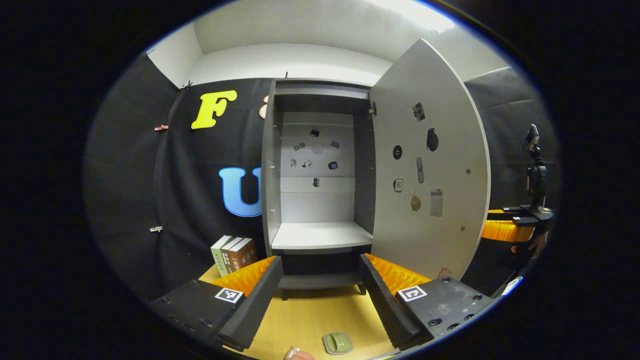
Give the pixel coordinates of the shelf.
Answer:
[320, 235]

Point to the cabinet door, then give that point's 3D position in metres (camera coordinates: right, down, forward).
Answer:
[430, 164], at (0.218, -0.039, 0.258)

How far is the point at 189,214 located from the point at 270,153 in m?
0.76

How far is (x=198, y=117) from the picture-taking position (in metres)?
0.72

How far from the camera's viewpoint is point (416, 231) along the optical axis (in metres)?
0.29

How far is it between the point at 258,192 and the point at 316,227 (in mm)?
401

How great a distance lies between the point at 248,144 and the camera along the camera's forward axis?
0.82m

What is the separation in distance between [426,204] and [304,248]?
37.3cm

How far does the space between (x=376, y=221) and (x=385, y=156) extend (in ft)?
0.77

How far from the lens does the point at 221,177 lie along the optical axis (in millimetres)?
786

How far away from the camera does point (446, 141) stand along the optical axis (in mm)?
209

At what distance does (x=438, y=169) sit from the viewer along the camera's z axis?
23.5 cm

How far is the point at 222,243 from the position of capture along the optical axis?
514mm

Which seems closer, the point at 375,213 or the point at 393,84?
the point at 393,84

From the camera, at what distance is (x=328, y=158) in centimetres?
77.1

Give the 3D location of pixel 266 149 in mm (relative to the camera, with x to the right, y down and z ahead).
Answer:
(-153, -108, 442)

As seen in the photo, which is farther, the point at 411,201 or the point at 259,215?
the point at 259,215

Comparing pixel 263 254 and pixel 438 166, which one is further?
pixel 263 254

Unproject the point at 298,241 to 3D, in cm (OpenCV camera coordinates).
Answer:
(-6.8, 22.2, 49.4)
